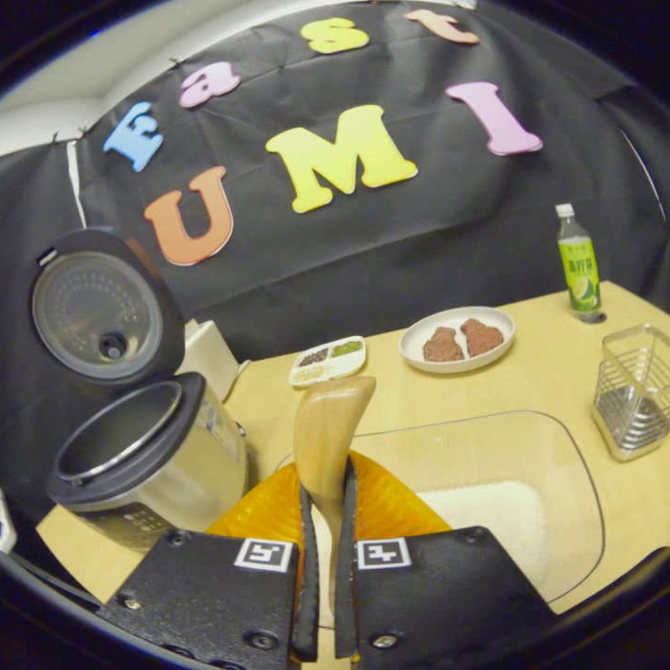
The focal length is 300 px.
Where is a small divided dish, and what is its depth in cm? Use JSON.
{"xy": [328, 361], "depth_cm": 62.8}
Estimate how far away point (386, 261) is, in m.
0.727
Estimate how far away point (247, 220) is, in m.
0.770
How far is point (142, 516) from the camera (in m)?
0.182
